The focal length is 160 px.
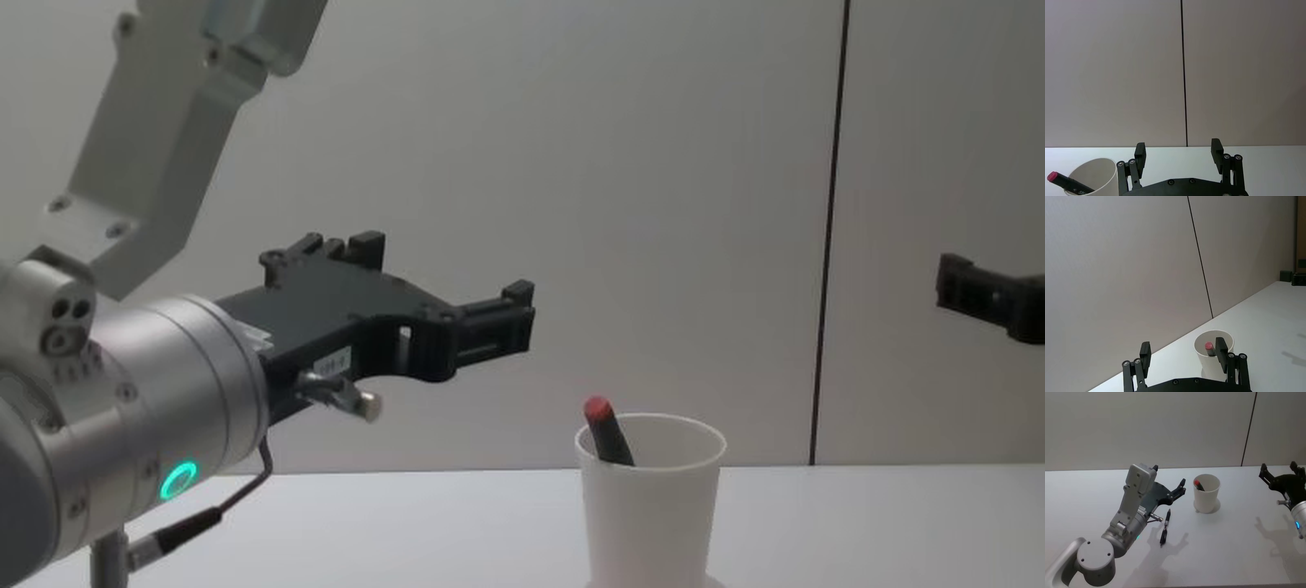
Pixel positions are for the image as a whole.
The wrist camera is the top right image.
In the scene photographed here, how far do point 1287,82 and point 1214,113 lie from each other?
203mm

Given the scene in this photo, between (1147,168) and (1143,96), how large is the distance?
0.204 metres

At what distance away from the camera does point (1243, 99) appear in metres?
0.443

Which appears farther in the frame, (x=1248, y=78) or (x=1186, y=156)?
(x=1186, y=156)

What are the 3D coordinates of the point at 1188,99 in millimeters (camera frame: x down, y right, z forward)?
(2, 40, 460)

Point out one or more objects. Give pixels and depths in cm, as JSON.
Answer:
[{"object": "red-capped marker", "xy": [1061, 182], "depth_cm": 25.6}, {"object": "white paper cup", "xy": [1095, 176], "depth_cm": 33.0}]

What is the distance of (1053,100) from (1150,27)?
388mm

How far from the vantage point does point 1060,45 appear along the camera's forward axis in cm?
43.7

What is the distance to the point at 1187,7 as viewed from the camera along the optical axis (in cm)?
37.4

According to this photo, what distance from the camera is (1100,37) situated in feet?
1.376

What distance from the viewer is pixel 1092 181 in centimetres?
32.8

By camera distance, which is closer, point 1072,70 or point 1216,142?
point 1216,142

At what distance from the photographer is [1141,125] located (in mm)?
511

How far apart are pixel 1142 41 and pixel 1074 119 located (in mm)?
345

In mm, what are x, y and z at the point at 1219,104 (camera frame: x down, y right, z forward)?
(19, 127, 457)

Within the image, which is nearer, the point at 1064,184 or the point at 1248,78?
the point at 1064,184

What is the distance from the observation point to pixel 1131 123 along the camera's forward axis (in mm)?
511

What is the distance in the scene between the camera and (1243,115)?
0.462 meters
